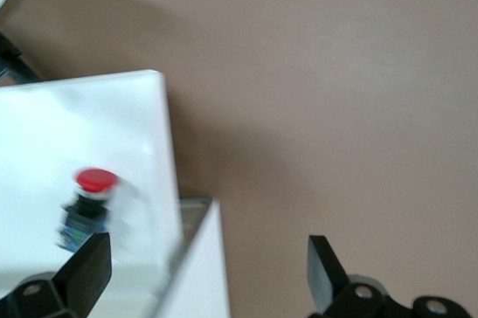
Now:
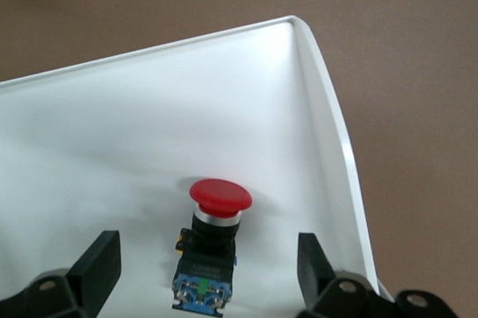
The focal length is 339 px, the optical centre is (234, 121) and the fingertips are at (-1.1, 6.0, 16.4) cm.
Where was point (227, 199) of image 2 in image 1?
[98, 185]
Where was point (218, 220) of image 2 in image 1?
[91, 196]
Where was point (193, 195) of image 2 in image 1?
[75, 178]
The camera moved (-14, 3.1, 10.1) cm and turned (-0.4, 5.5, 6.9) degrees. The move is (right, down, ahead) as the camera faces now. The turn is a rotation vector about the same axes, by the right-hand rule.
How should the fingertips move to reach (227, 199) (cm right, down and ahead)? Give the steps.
In image 1: (98, 185)
Lens distortion: small
Corrected for the turn = (98, 185) rotated by (0.4, -5.5, -6.9) degrees = (68, 204)
Disparity in x = 68 − 227 = -159 px
Pixels from centre = 68 − 234 = -166 px
Depth = (focal length × move right − pixels from centre × move ahead) ÷ disparity = (339 × (-14) − (-166) × 10.1) ÷ (-159) = (-4746 − (-1676.6)) ÷ (-159) = -3069.4 ÷ (-159) = 19.3 cm
Right of the camera = (x − centre x) × depth ÷ focal length = (227 − 234) × 19.3 ÷ 339 = -0.4 cm
Down from the camera = (y − centre y) × depth ÷ focal length = (199 − 121) × 19.3 ÷ 339 = 4.4 cm
Offset = (right, down, depth) − fingertips = (-0.4, 4.4, 19.3) − (-1.1, 6.0, 16.4) = (0.7, -1.6, 2.9) cm
Is that point where the fingertips would close? no
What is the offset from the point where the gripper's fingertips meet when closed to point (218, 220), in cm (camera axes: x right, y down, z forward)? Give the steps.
In image 1: (91, 196)
Lens distortion: small
Corrected for the turn = (91, 196) rotated by (0.4, -5.5, -6.9) degrees = (62, 216)
Disparity in x = 62 − 218 = -156 px
Pixels from centre = 62 − 234 = -172 px
Depth = (focal length × move right − pixels from centre × move ahead) ÷ disparity = (339 × (-14) − (-172) × 10.1) ÷ (-156) = (-4746 − (-1737.2)) ÷ (-156) = -3008.8 ÷ (-156) = 19.3 cm
Right of the camera = (x − centre x) × depth ÷ focal length = (218 − 234) × 19.3 ÷ 339 = -0.9 cm
Down from the camera = (y − centre y) × depth ÷ focal length = (220 − 121) × 19.3 ÷ 339 = 5.6 cm
Offset = (right, down, depth) − fingertips = (-0.9, 5.6, 19.3) − (-1.1, 6.0, 16.4) = (0.2, -0.4, 2.9) cm
Is that point where the fingertips would close? no
